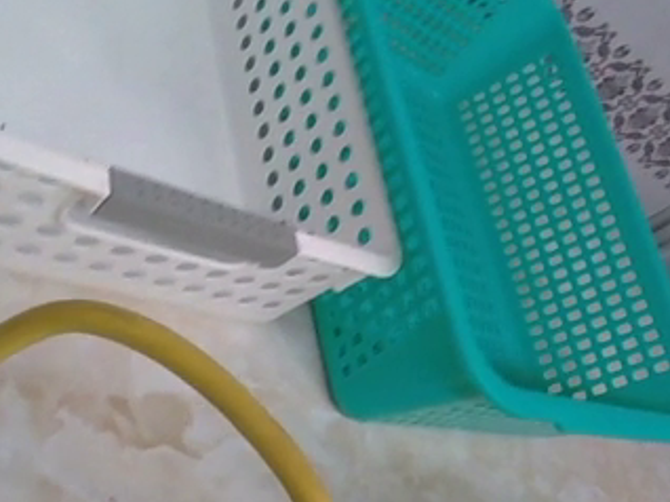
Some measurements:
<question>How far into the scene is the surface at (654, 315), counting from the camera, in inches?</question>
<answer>20.5</answer>
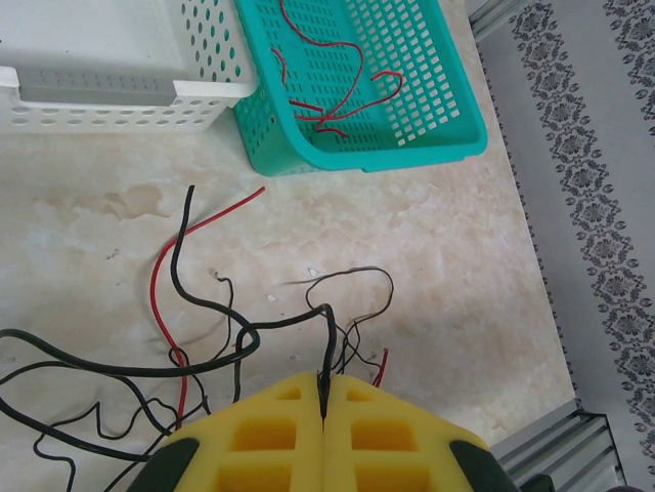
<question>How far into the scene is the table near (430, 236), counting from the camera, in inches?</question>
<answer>19.3</answer>
